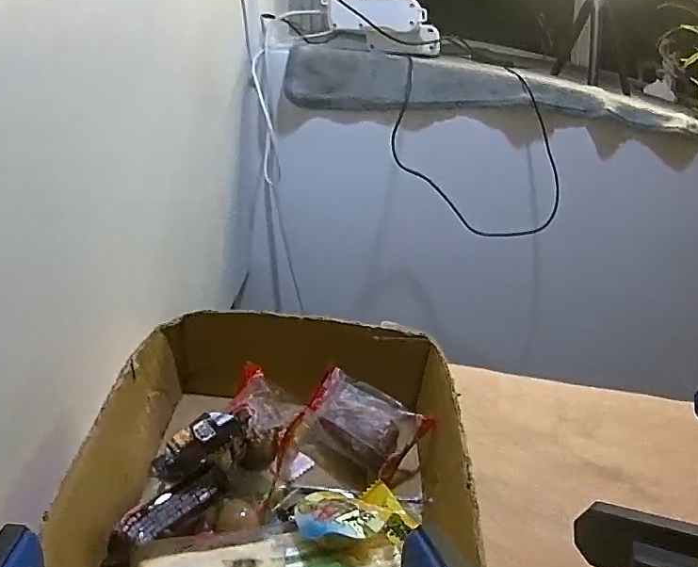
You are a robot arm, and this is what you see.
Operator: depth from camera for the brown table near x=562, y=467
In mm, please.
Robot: 343 mm
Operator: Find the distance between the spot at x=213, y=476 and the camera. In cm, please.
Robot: 26.0 cm
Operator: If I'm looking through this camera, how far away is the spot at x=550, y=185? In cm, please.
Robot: 76.8 cm
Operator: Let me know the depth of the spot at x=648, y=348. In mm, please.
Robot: 862 mm
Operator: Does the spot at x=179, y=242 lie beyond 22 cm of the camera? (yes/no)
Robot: yes
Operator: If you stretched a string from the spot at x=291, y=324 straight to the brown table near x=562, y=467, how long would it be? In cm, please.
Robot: 19.7 cm
